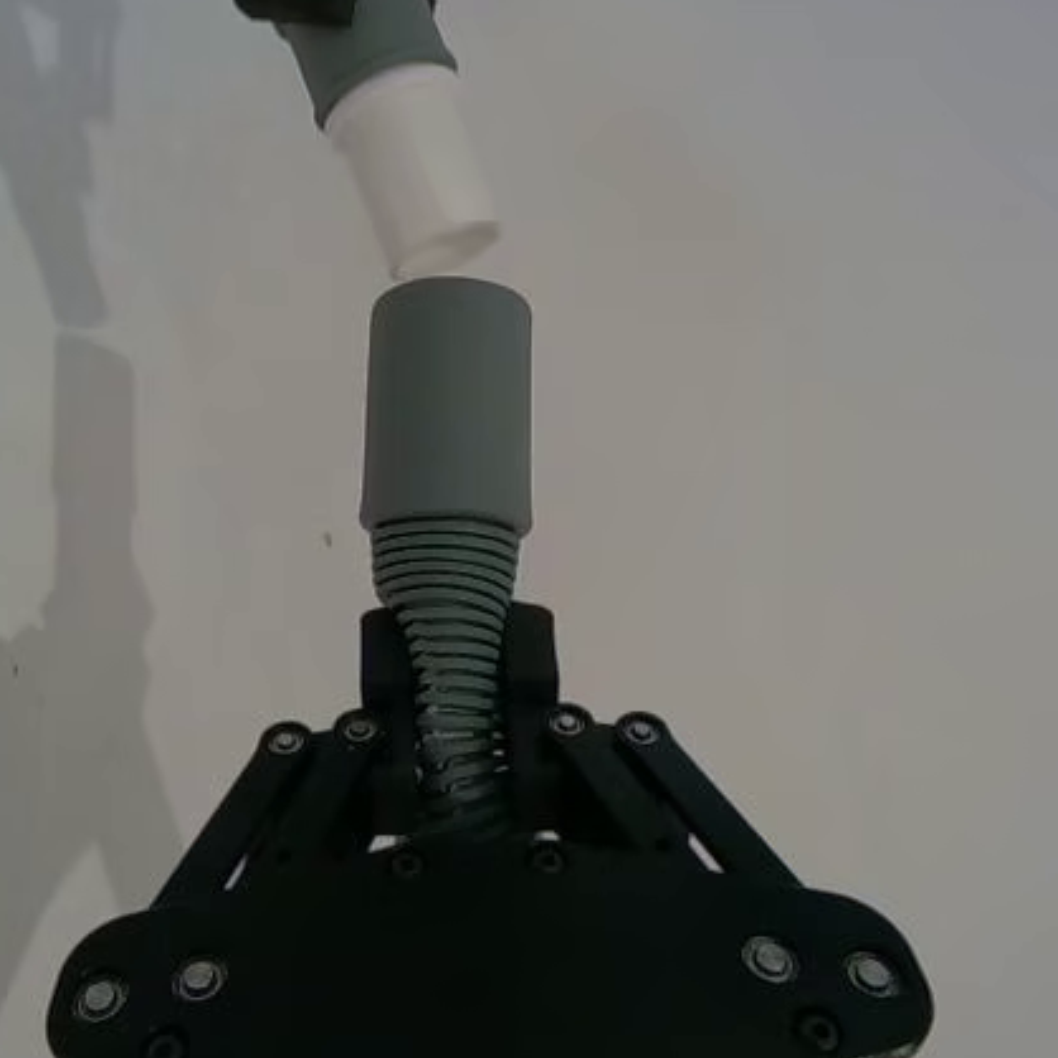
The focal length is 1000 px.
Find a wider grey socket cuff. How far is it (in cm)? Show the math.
Location: (451, 408)
Edge pixels: (446, 279), (446, 515)
Size in the image = 515 - 279 = 236 px
True size ≈ 4.0 cm
Depth = focal length × true size / size in the image = 1000 × 4.0 / 236 = 16.9 cm
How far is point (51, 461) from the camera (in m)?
0.246
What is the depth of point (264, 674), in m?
0.292
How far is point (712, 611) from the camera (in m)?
0.468
